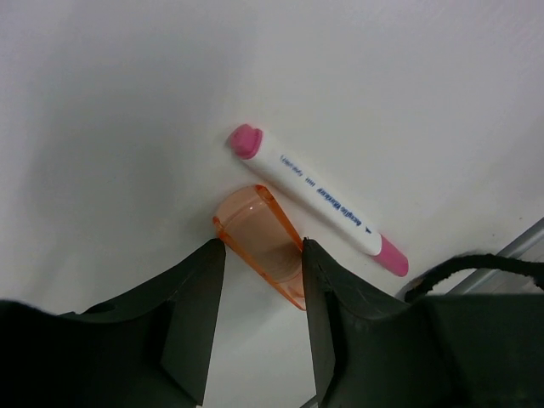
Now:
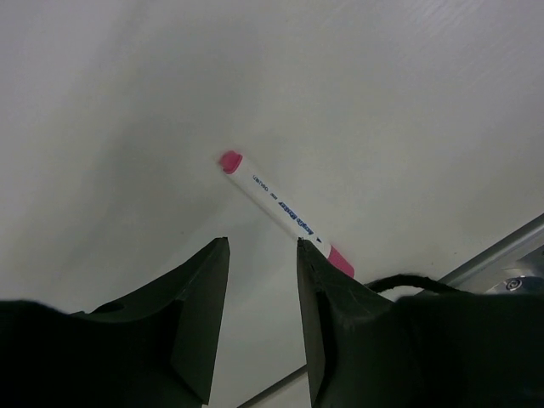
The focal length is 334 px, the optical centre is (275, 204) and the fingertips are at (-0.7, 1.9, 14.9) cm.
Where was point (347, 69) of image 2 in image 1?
out of view
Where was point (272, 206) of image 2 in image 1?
[309, 195]
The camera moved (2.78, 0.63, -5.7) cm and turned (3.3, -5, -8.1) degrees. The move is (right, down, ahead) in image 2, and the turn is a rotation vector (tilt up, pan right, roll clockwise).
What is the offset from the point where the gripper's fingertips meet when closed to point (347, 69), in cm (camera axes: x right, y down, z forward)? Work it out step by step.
Same point in image 1: out of view, so can't triangulate
Depth by eye ≈ 15.7 cm
Right of the camera = (x - centre x) * depth / focal length = (347 - 275) * 15.7 / 334 = 3.4 cm
Down from the camera = (y - centre y) * depth / focal length = (69 - 204) * 15.7 / 334 = -6.3 cm
From the fingertips = (right, down, depth) - fingertips = (3.4, -6.3, 15.7) - (-0.7, 1.9, 14.9) = (4.1, -8.2, 0.8) cm
Between the fingers? no
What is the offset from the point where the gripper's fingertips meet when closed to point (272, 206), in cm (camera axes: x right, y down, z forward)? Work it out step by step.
Same point in image 1: (309, 195)
Lens distortion: small
Corrected for the turn = (309, 195) rotated by (-3.3, 5, 8.1) degrees = (338, 221)
Disparity in x = 338 - 272 = 66 px
Pixels from centre = 338 - 275 = 63 px
Depth = (focal length * move right - pixels from centre * move ahead) / disparity = (334 * 2.78 - 63 * (-5.7)) / 66 = (928.52 - (-359.1)) / 66 = 1287.62 / 66 = 19.5 cm
Right of the camera = (x - centre x) * depth / focal length = (272 - 275) * 19.5 / 334 = -0.2 cm
Down from the camera = (y - centre y) * depth / focal length = (206 - 204) * 19.5 / 334 = 0.1 cm
From the fingertips = (right, down, depth) - fingertips = (-0.2, 0.1, 19.5) - (-0.7, 1.9, 14.9) = (0.5, -1.8, 4.6) cm
Between the fingers? no
